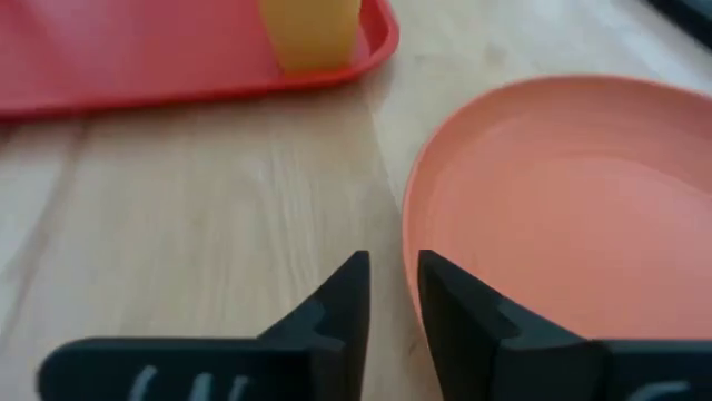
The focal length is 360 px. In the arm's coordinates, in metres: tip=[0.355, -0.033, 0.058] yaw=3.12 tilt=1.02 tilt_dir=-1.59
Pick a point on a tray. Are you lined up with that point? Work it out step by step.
Tray: at (97, 54)
Going straight down, the gripper lands at: (381, 333)
Gap right in the image ≈ -0.210 m
Gap up in the image ≈ 0.204 m
Image right, in the arm's axes = (cos(yaw), sin(yaw)) = (cos(3.12), sin(3.12)) = (-1.000, 0.022)
Image up, in the arm's axes = (-sin(yaw), cos(yaw)) = (-0.022, -1.000)
Move = gap right × image right + gap up × image up = -0.210 × (-1.000, 0.022) + 0.204 × (-0.022, -1.000) = (0.206, -0.209) m
New position = tip + move = (0.355, -0.033) + (0.206, -0.209) = (0.561, -0.242) m
Distance to move = √(0.206² + (-0.209)²) = 0.293 m
Lined up (within 0.02 m)? 0.293 ≥ 0.02, so no
